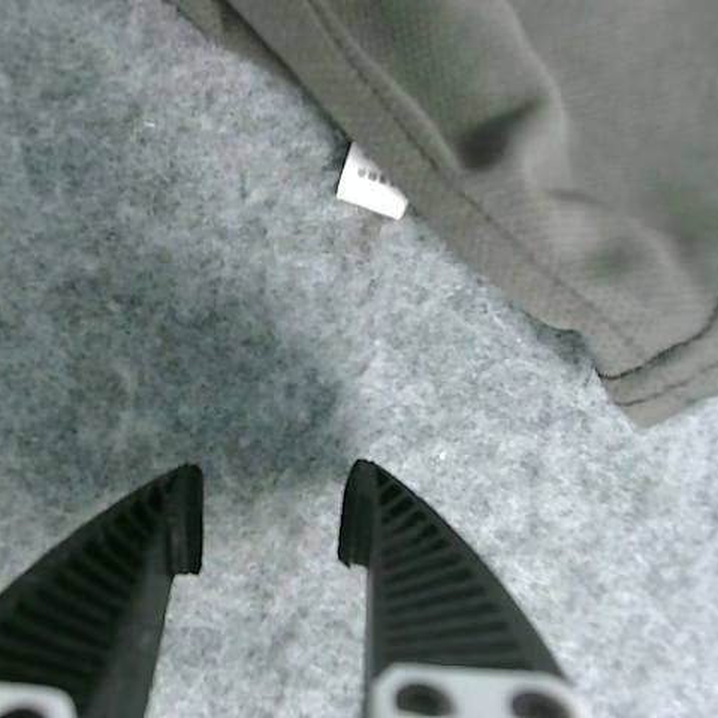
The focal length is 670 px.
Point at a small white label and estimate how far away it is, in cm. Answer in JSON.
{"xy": [371, 180], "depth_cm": 13.6}
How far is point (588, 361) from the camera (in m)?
0.139
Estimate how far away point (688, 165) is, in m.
0.143
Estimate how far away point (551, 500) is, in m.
0.137
